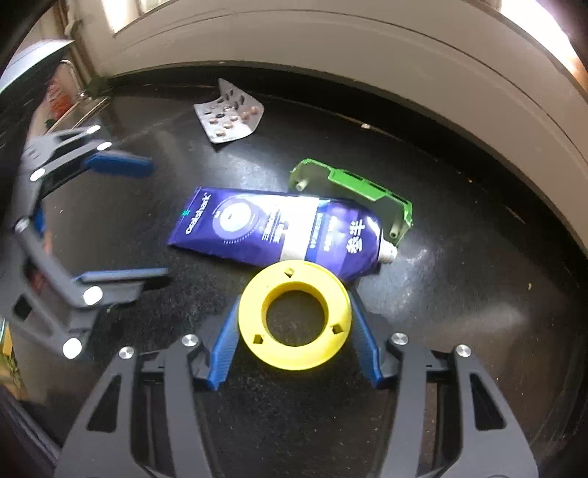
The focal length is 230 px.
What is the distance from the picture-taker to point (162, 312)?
12.3cm

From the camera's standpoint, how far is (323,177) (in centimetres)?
13.0

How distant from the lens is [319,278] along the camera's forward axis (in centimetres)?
11.3

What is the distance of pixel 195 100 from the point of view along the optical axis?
24.5 centimetres

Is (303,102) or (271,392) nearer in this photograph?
(271,392)

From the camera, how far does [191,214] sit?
0.15 m

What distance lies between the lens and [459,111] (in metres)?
0.14

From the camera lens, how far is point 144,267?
0.450 feet

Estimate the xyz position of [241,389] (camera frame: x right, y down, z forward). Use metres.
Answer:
(-0.031, 0.083, 0.104)

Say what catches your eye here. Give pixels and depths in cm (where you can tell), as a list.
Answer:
- black counter [459, 294]: 12.5 cm
- tap [78, 79]
- purple tube [276, 229]: 12.8 cm
- silver pill blister [230, 114]: 21.6 cm
- yellow plastic ring [294, 314]
- pale tiled wall [367, 59]: 15.4 cm

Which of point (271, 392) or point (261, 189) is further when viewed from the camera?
point (261, 189)

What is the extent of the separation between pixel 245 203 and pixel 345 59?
177 mm

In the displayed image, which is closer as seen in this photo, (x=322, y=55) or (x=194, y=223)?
(x=194, y=223)

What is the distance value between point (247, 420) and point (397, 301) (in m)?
0.11

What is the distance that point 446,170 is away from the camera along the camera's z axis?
0.18 m

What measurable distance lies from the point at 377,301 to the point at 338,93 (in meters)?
0.20

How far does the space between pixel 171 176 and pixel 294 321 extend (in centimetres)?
16.2

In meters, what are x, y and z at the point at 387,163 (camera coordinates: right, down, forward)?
(0.081, -0.068, 0.177)
